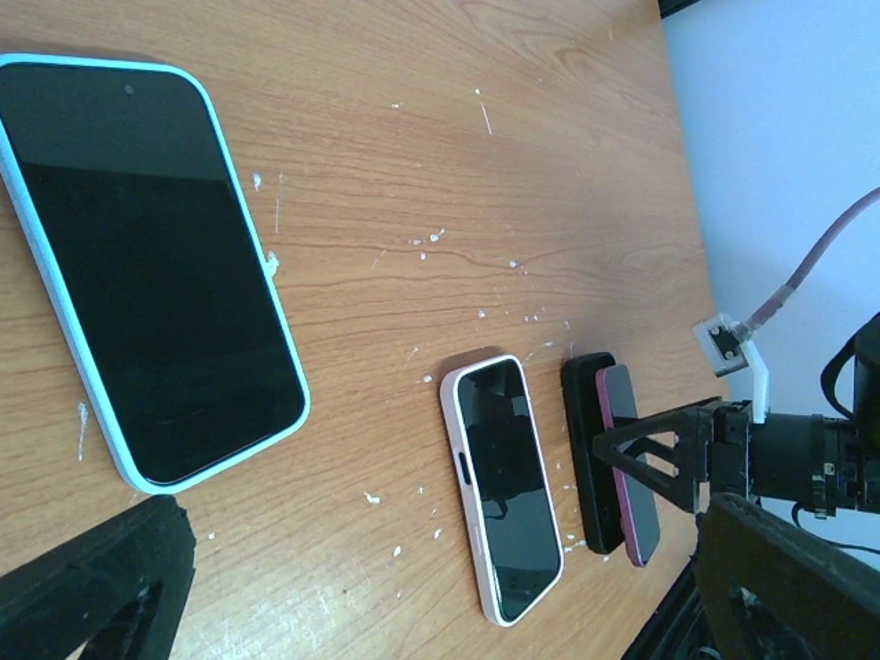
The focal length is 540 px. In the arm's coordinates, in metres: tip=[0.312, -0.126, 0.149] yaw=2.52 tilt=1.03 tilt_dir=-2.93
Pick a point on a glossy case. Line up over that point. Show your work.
Glossy case: pixel (47, 267)
Going straight down, the gripper lands at: (144, 497)
Offset right in the picture ≈ -0.043 m
Offset up in the picture ≈ 0.071 m
Picture right, in the arm's axes = (cos(yaw), sin(yaw)) = (cos(2.52), sin(2.52)) = (-0.813, 0.582)
Picture up, in the arm's axes = (-sin(yaw), cos(yaw)) = (-0.582, -0.813)
Move = offset right * picture right + offset up * picture up = -0.043 * (-0.813, 0.582) + 0.071 * (-0.582, -0.813) = (-0.006, -0.083) m
Target = tip + move = (0.312, -0.126) + (-0.006, -0.083) = (0.306, -0.209) m
Length of the move = sqrt((-0.006)^2 + (-0.083)^2) = 0.083 m
Already lined up (within 0.02 m)? 0.083 >= 0.02, so no
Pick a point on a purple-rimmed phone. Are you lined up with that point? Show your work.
Purple-rimmed phone: pixel (640, 521)
Going straight down, the gripper lands at: (144, 497)
Offset right in the picture ≈ 0.351 m
Offset up in the picture ≈ -0.029 m
Picture right, in the arm's axes = (cos(yaw), sin(yaw)) = (cos(2.52), sin(2.52)) = (-0.813, 0.582)
Picture up, in the arm's axes = (-sin(yaw), cos(yaw)) = (-0.582, -0.813)
Move = offset right * picture right + offset up * picture up = 0.351 * (-0.813, 0.582) + (-0.029) * (-0.582, -0.813) = (-0.268, 0.228) m
Target = tip + move = (0.312, -0.126) + (-0.268, 0.228) = (0.044, 0.102) m
Length of the move = sqrt((-0.268)^2 + 0.228^2) = 0.352 m
Lined up (within 0.02 m)? 0.352 >= 0.02, so no
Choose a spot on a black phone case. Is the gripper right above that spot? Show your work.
Black phone case: pixel (597, 491)
Going straight down, the gripper lands at: (144, 497)
Offset right in the picture ≈ 0.316 m
Offset up in the picture ≈ -0.006 m
Picture right, in the arm's axes = (cos(yaw), sin(yaw)) = (cos(2.52), sin(2.52)) = (-0.813, 0.582)
Picture up, in the arm's axes = (-sin(yaw), cos(yaw)) = (-0.582, -0.813)
Move = offset right * picture right + offset up * picture up = 0.316 * (-0.813, 0.582) + (-0.006) * (-0.582, -0.813) = (-0.253, 0.189) m
Target = tip + move = (0.312, -0.126) + (-0.253, 0.189) = (0.059, 0.063) m
Length of the move = sqrt((-0.253)^2 + 0.189^2) = 0.316 m
Lined up (within 0.02 m)? 0.316 >= 0.02, so no
